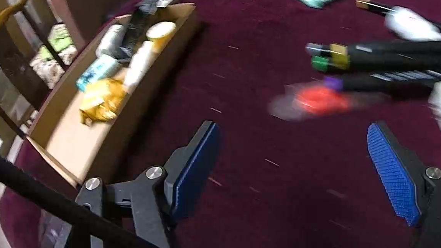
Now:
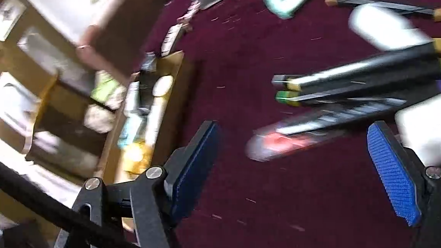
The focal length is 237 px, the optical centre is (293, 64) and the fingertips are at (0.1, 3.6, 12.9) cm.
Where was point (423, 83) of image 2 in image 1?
out of view
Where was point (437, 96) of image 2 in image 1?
out of view
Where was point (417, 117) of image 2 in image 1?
out of view
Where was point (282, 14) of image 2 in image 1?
[311, 3]
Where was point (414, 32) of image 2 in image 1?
out of view
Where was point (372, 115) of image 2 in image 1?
[418, 82]
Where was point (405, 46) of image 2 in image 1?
[440, 39]
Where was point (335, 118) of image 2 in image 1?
[387, 79]
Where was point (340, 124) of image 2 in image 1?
[390, 86]
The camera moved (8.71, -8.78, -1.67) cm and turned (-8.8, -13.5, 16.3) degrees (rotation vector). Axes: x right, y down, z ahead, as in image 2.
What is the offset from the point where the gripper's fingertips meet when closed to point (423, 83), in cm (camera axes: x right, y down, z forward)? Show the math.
Match in image 1: out of view, so can't triangulate
Depth ≈ 16.4 cm
Right of the camera ≈ 10.2 cm
Down from the camera ≈ 1.5 cm
Offset = (right, down, depth) − fingertips = (10.2, 1.5, 16.4) − (0.1, 3.6, 12.9) = (10.1, -2.1, 3.5) cm
Would closing now pinch that exact spot? no
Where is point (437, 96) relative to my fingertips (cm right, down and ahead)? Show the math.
Match in image 1: out of view, so can't triangulate
Depth ≈ 15.2 cm
Right of the camera ≈ 10.8 cm
Down from the camera ≈ 2.4 cm
Offset = (right, down, depth) − fingertips = (10.8, 2.4, 15.2) − (0.1, 3.6, 12.9) = (10.7, -1.2, 2.3) cm
Would closing now pinch that exact spot? no
